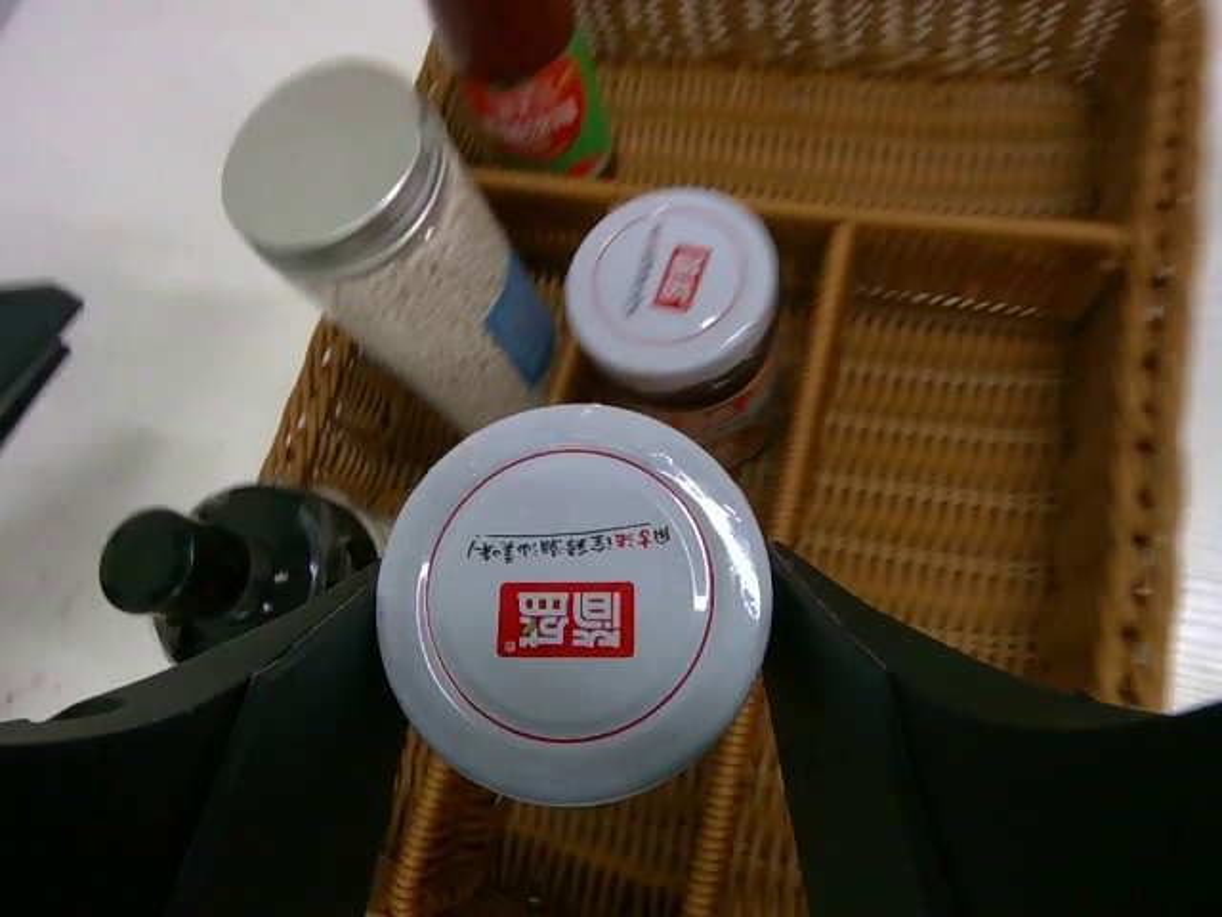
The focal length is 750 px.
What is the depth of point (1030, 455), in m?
0.269
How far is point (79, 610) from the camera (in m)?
0.354
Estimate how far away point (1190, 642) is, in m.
0.247
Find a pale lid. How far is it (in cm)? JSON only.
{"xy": [573, 602], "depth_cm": 10.6}
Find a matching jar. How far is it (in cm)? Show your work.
Location: (673, 302)
Opposite edges: (571, 328), (774, 328)
Size in pixels = 774 − 571 = 203 px
True size ≈ 5.9 cm
Distance = focal length × true size ÷ size in pixels = 750 × 5.9 ÷ 203 = 21.8 cm
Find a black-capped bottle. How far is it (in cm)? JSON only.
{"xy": [182, 564], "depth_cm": 16.8}
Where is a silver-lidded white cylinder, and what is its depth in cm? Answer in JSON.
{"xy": [335, 172], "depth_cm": 18.3}
